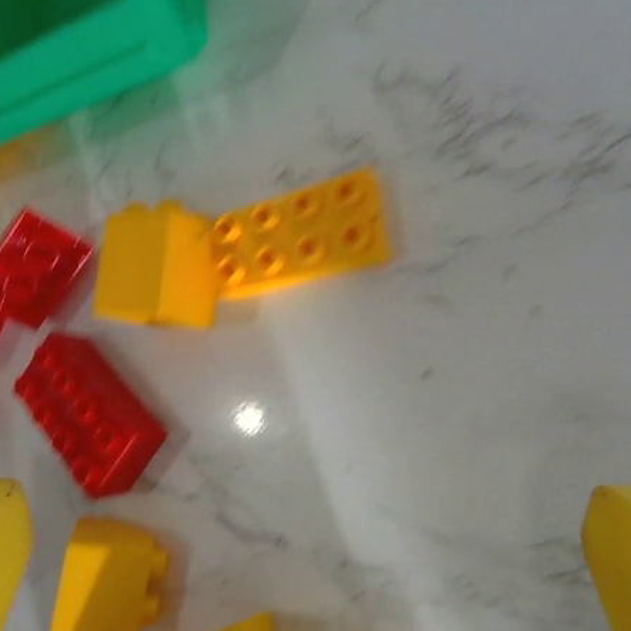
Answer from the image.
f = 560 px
<question>In image coordinates, must the yellow plate seen at x=301, y=236 move up or down to reach the red brick seen at x=92, y=413?</question>
<answer>down</answer>
<question>Which direction, right or left, would a robot push the red brick seen at x=92, y=413 to get it to the yellow plate seen at x=301, y=236?</question>
<answer>right</answer>
